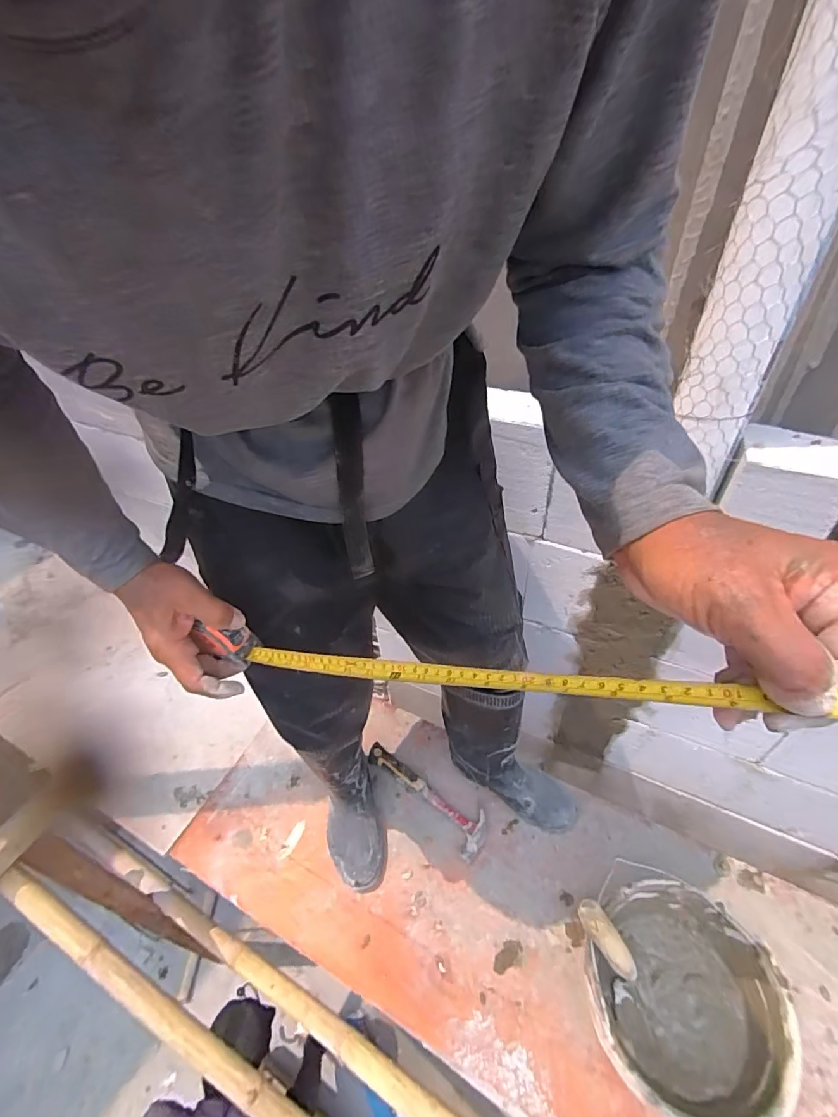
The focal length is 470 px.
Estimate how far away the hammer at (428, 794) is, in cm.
94.3
